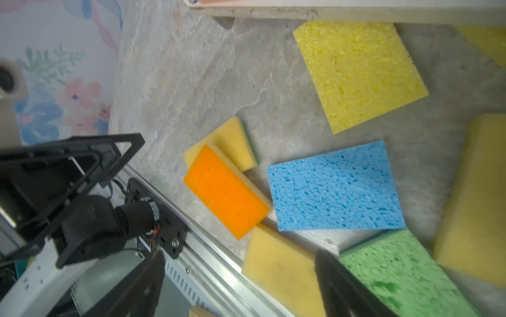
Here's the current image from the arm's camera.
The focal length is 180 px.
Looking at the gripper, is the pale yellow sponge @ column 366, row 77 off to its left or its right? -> Right
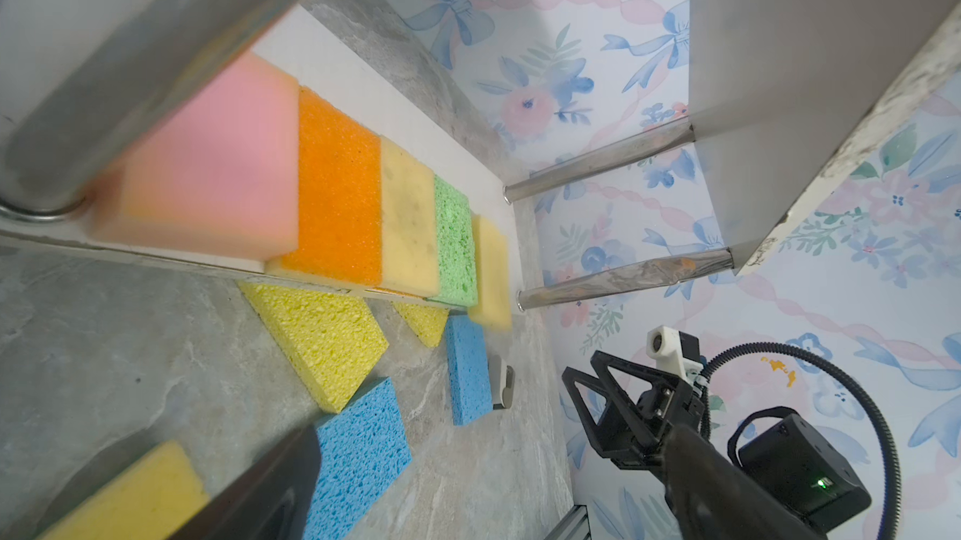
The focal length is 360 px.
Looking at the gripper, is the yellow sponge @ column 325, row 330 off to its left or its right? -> Left
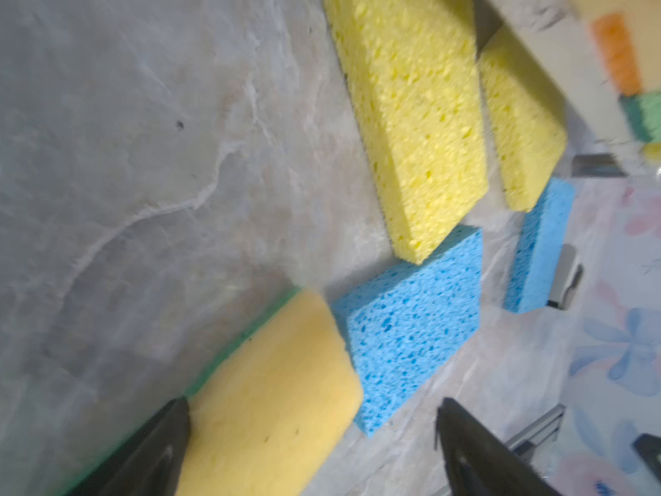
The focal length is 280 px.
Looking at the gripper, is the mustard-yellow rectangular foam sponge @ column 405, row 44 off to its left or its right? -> Right
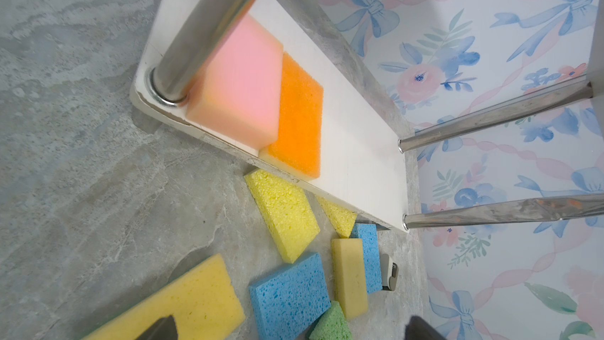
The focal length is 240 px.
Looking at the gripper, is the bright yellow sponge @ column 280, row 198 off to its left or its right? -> Left
